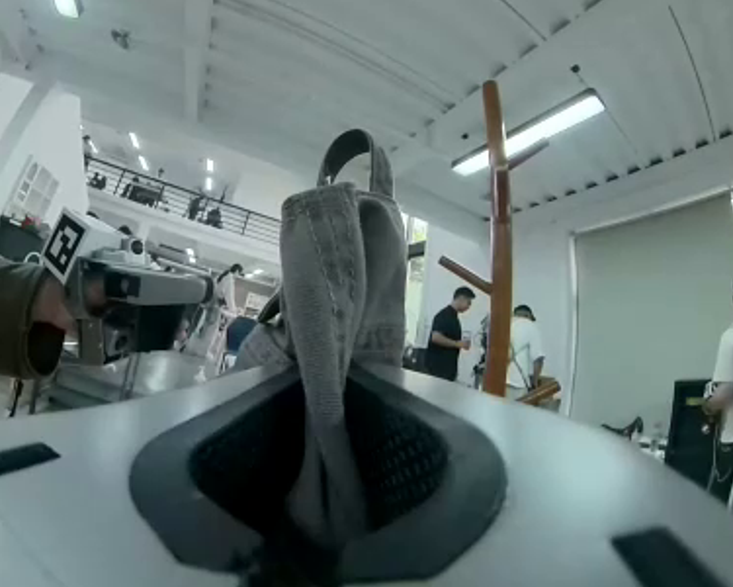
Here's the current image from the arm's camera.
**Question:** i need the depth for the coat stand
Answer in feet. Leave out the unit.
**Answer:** 1.5

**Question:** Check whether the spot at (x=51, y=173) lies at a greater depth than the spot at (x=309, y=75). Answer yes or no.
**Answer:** yes

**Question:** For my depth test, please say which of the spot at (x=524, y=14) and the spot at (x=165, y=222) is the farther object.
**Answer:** spot at (x=165, y=222)

